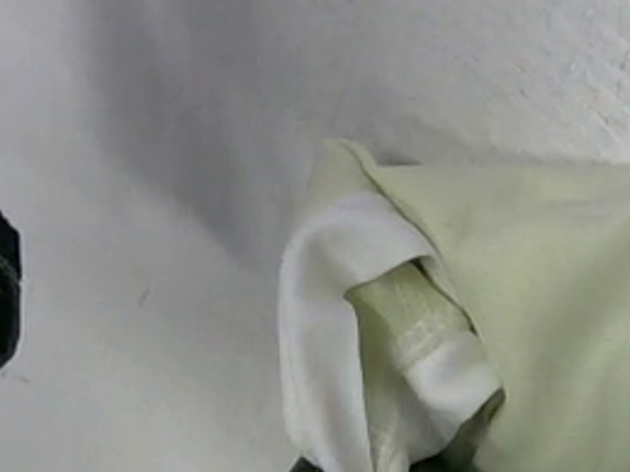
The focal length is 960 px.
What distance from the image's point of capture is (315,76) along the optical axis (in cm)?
17.0

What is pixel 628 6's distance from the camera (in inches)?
5.01

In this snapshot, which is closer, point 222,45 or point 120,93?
point 222,45

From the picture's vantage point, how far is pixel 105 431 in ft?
0.720

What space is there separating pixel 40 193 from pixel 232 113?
74 millimetres

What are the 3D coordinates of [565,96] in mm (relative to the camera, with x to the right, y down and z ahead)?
(35, -19, 134)

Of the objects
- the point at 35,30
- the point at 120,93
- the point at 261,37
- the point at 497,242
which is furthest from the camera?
the point at 35,30

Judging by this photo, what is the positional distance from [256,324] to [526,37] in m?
0.075

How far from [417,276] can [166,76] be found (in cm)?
8.9

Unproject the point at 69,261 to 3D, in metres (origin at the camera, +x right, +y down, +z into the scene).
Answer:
(-0.057, 0.006, 0.229)

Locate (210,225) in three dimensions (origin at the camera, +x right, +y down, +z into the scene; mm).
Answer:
(-20, -2, 191)

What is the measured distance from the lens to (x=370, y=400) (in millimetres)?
128

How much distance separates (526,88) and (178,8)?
0.280ft

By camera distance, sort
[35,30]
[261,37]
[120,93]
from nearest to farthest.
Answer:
[261,37] → [120,93] → [35,30]

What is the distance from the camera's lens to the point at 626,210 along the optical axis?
114 mm

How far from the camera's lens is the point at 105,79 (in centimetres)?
21.7

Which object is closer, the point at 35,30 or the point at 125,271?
the point at 125,271

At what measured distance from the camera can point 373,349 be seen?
0.428ft

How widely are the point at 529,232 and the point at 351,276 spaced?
0.025 m

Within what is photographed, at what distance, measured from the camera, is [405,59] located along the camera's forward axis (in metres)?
0.155

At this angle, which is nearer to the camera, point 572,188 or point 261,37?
point 572,188

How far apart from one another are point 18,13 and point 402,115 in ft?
0.418

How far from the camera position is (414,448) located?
0.415ft
